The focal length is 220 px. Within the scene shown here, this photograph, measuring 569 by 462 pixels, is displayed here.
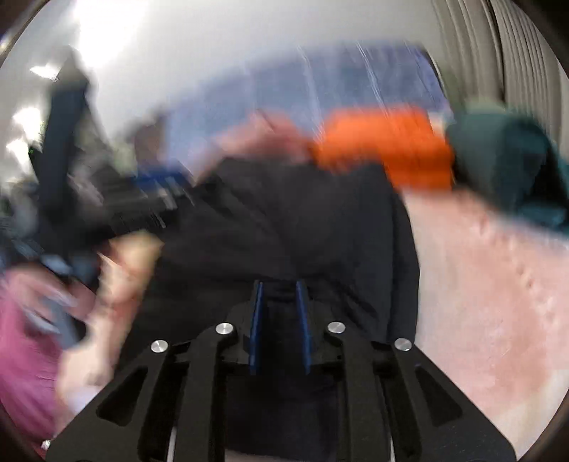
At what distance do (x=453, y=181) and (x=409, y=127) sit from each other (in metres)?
0.11

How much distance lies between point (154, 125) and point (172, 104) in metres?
0.19

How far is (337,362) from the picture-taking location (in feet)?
0.21

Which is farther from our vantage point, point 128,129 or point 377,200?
point 128,129

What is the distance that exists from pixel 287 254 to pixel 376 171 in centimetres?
11.3

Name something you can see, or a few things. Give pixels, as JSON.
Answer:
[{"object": "jacket", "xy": [291, 220]}]

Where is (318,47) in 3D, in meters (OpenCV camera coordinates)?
(0.184, -0.969, 0.832)

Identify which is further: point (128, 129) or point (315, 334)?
point (128, 129)

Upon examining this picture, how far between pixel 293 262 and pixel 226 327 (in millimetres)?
83

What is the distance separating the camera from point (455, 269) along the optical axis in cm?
16.0

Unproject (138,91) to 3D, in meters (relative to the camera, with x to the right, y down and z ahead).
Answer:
(-1.103, -1.073, 1.129)

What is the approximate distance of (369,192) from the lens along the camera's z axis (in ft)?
0.55

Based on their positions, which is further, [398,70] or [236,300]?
[398,70]

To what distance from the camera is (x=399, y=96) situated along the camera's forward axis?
77.5 cm

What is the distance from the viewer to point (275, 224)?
0.572 feet

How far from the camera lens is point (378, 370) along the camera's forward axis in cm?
6.1

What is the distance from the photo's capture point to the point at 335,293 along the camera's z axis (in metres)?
0.14

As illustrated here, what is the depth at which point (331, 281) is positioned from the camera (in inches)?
5.47
